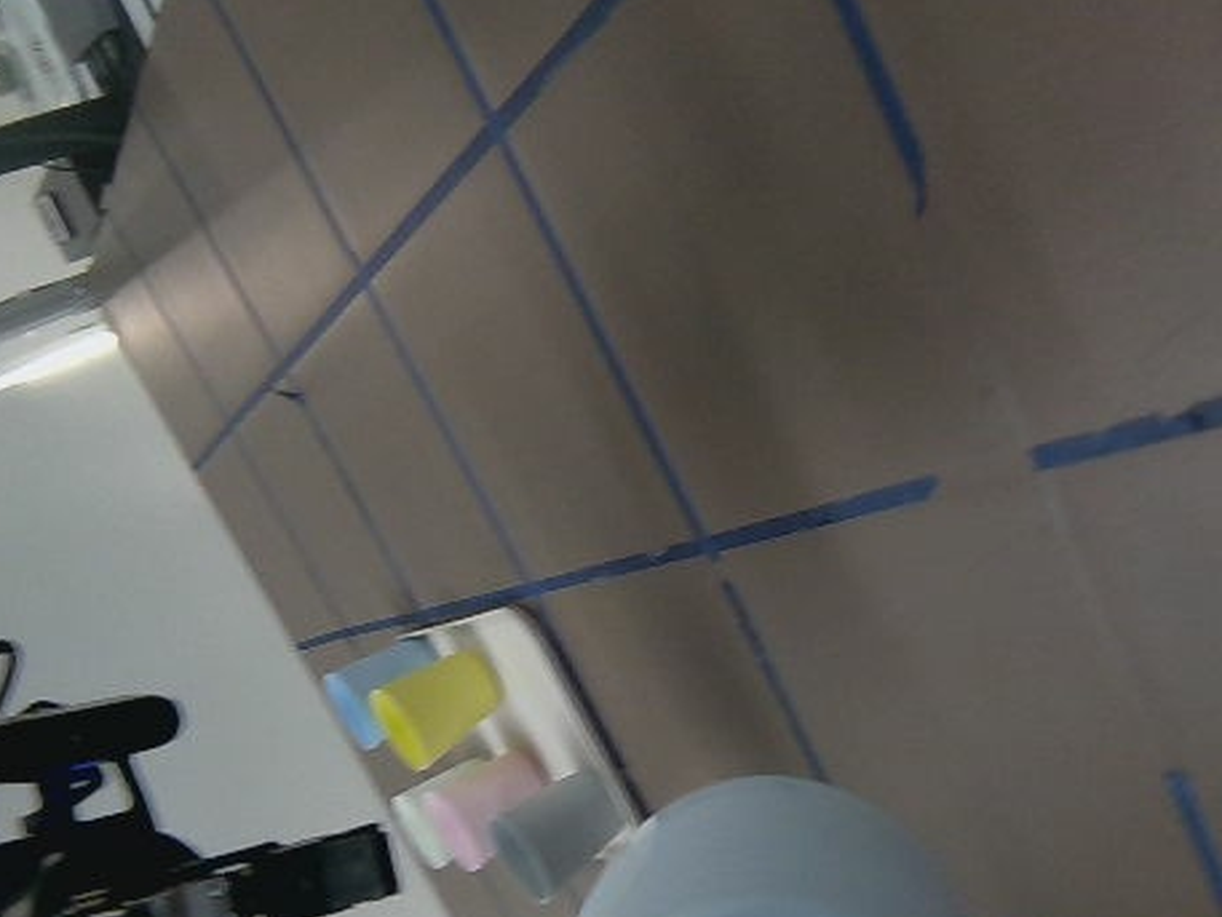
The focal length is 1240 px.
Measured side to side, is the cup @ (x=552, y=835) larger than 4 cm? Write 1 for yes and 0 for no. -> 1
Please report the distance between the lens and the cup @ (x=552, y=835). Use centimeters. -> 90.0
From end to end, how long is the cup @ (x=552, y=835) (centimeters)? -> 9.4
